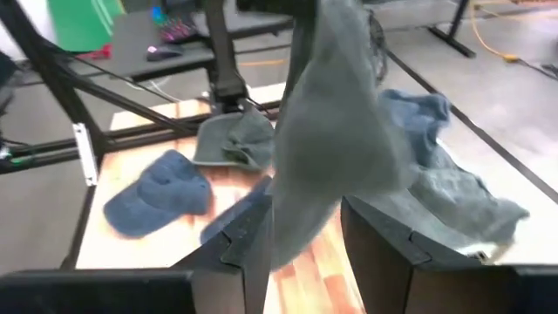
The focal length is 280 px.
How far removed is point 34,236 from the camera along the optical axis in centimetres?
157.7

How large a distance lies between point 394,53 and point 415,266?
3.256 metres

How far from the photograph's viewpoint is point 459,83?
97.82 inches

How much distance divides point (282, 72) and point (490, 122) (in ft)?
5.701

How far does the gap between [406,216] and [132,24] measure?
136.1 cm

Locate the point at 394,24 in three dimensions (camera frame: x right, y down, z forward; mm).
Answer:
(1275, -1538, 3264)

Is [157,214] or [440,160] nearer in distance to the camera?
[440,160]

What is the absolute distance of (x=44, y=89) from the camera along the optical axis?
272.0 centimetres

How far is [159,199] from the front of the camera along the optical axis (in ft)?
1.946

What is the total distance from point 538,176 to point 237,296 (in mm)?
2289

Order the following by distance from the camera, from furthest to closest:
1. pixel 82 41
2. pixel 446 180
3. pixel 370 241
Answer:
pixel 82 41 > pixel 446 180 > pixel 370 241

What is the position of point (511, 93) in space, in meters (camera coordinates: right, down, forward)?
(1.887, -0.529, 2.331)

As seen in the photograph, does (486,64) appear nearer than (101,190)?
No

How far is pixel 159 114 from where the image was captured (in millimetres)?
736

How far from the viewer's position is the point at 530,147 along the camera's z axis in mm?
1893

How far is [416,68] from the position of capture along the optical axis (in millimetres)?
2679

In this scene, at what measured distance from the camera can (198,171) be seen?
27.46 inches

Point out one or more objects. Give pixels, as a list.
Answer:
- hat (330, 131)
